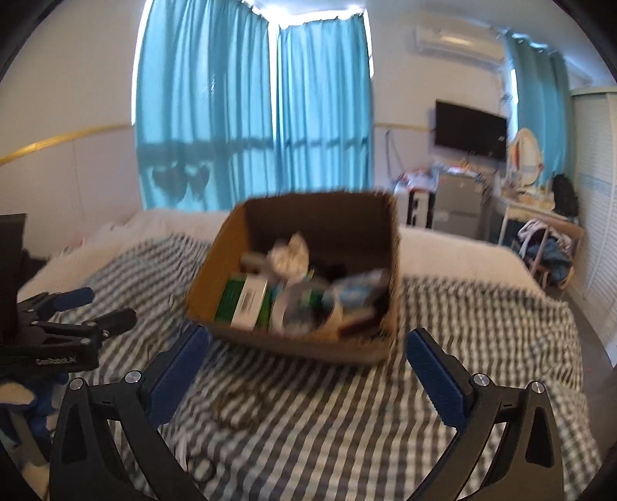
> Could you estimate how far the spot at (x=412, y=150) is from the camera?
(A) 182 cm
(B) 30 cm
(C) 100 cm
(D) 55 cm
A
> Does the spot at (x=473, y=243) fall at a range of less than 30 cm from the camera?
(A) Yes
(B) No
B
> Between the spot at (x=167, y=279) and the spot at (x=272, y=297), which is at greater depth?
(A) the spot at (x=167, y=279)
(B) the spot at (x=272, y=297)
A
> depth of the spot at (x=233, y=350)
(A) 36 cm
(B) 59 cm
A
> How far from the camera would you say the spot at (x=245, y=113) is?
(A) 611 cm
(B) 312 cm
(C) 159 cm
C
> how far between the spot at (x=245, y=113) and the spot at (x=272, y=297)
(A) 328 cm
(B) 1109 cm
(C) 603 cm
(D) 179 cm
D
